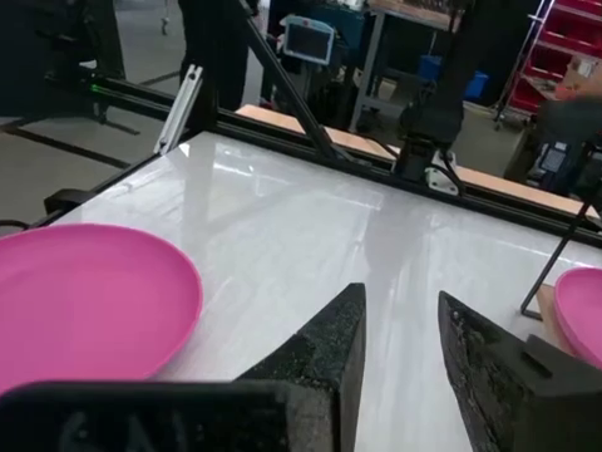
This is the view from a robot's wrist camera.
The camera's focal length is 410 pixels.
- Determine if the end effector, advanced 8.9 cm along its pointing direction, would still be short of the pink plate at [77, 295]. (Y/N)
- Y
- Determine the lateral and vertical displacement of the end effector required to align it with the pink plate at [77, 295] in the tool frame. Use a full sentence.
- The sideways and vertical offset from the gripper's axis to the pink plate at [77, 295] is 24.8 cm left and 11.8 cm down.
